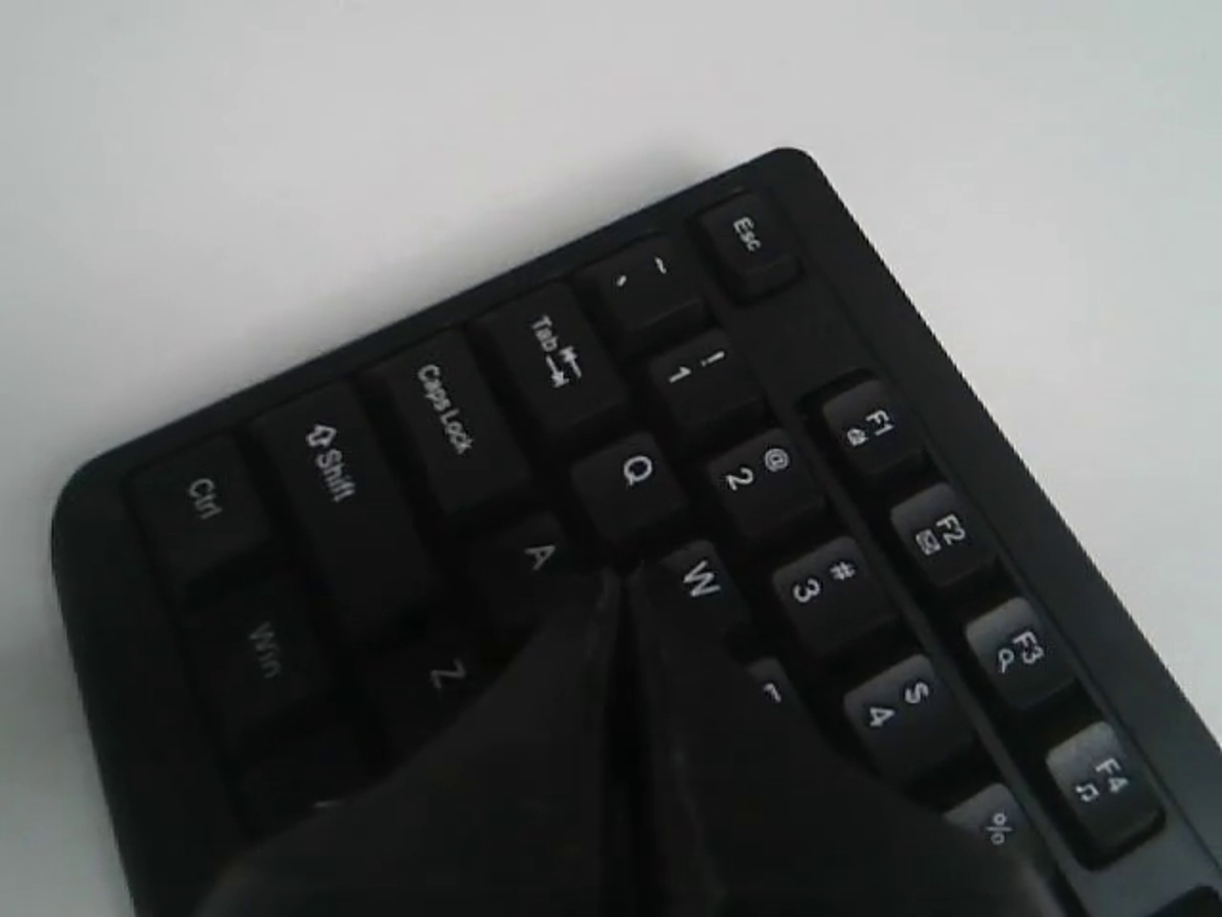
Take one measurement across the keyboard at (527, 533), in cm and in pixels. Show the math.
True size ≈ 15.2 cm
Edges: (54, 533), (1068, 533)
Apparent size = 1068 - 54 = 1014 px
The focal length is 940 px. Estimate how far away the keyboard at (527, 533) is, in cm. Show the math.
Distance = focal length × true size / apparent size = 940 × 15.2 / 1014 = 14.1 cm
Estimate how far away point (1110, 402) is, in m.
0.172
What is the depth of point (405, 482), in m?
0.143
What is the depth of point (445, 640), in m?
0.134
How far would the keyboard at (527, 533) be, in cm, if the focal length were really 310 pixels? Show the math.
Distance = focal length × true size / apparent size = 310 × 15.2 / 1014 = 4.6 cm
